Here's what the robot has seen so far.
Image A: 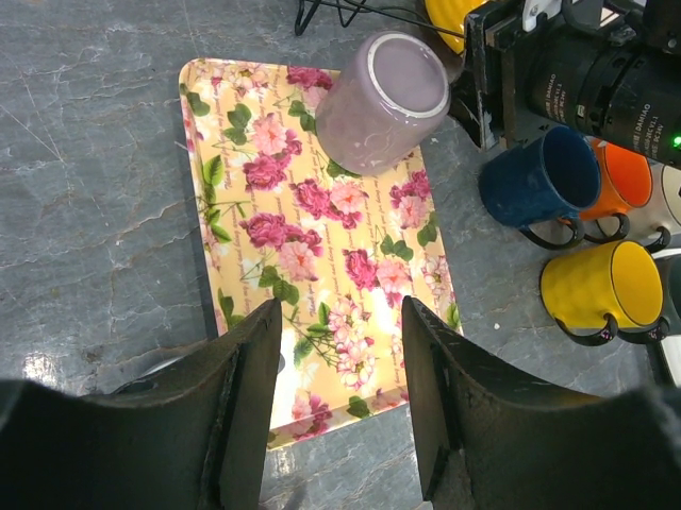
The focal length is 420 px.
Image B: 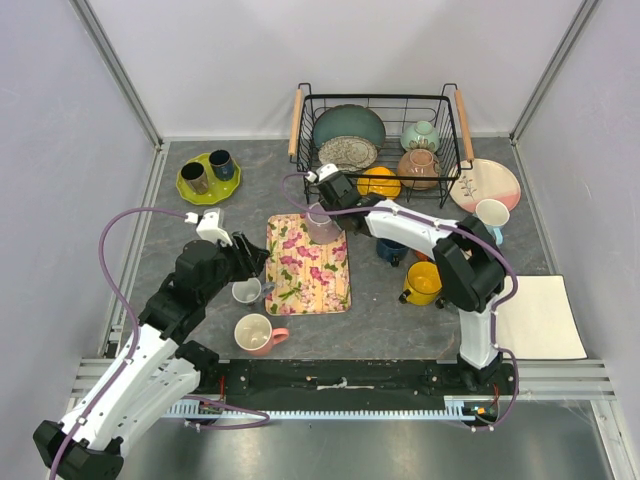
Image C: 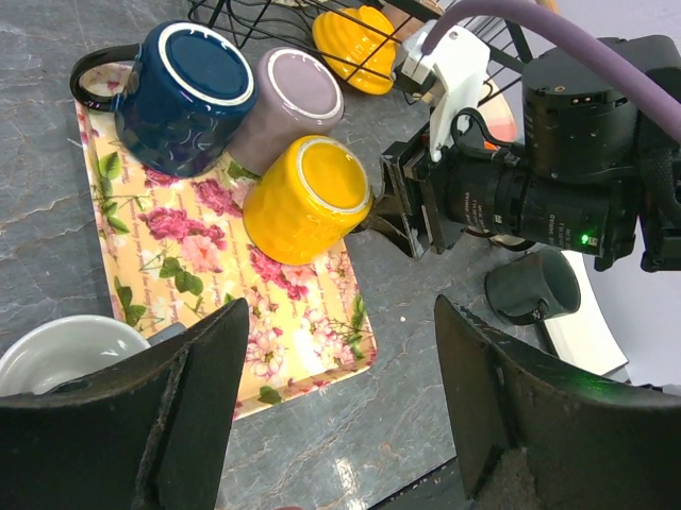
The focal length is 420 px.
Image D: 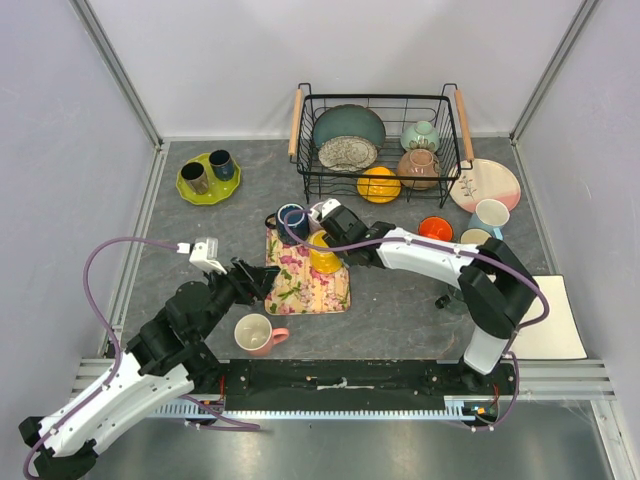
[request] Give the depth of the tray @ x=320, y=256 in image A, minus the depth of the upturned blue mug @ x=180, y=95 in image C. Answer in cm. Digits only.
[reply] 6.7
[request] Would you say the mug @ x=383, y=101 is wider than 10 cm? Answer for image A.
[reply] No.
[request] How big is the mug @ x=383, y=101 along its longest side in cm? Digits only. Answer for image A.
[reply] 11.4
